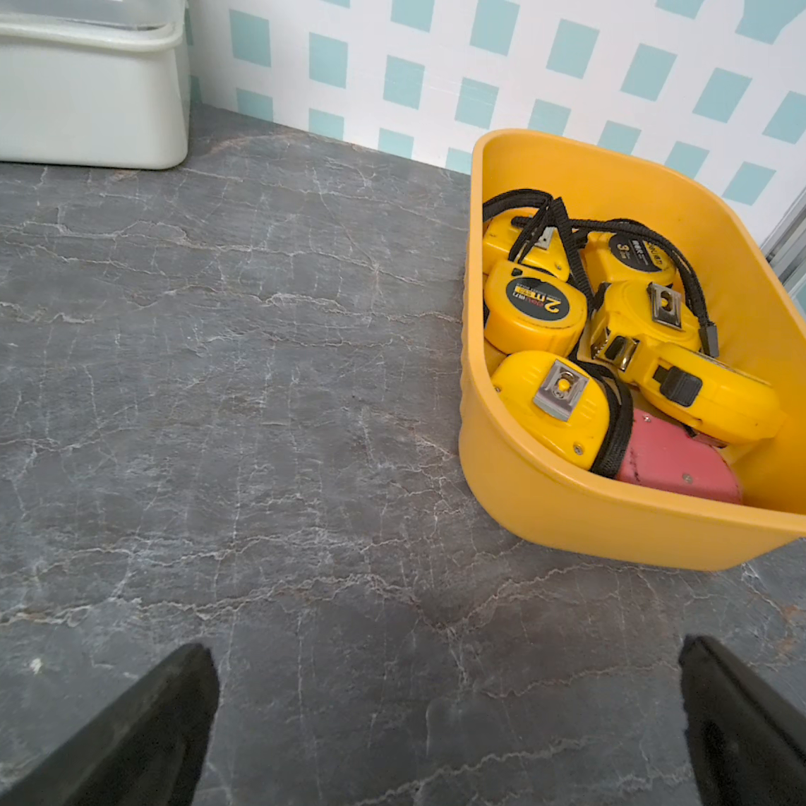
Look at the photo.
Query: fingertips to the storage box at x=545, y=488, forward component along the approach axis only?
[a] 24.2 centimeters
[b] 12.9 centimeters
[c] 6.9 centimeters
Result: [c] 6.9 centimeters
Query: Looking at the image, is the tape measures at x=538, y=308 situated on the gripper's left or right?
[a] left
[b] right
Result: [b] right
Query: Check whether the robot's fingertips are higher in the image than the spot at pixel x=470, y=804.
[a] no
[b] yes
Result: [b] yes
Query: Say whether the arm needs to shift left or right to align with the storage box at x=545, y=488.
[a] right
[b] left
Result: [a] right
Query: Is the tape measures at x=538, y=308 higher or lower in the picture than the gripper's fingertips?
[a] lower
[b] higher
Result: [b] higher
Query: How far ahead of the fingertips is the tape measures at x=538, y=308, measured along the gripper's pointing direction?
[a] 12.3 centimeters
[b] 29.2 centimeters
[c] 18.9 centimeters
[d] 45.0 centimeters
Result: [c] 18.9 centimeters
